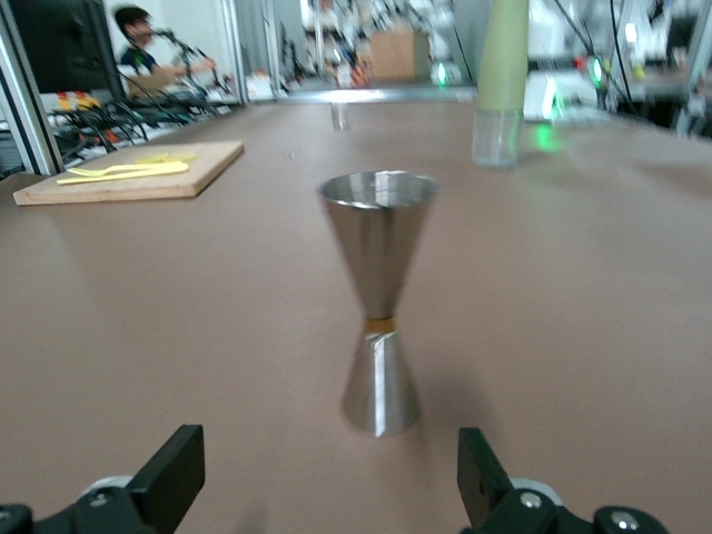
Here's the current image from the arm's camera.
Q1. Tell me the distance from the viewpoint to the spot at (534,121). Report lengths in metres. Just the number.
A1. 1.101

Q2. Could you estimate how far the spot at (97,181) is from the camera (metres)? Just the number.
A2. 0.605

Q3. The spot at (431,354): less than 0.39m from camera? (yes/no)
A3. yes

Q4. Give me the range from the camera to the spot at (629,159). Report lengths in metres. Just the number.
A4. 0.696

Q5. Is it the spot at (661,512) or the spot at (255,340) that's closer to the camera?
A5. spot at (661,512)

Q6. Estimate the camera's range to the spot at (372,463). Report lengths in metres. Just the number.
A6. 0.190

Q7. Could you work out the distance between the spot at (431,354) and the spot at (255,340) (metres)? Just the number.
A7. 0.112

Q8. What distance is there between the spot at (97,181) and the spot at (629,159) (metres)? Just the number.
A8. 0.817

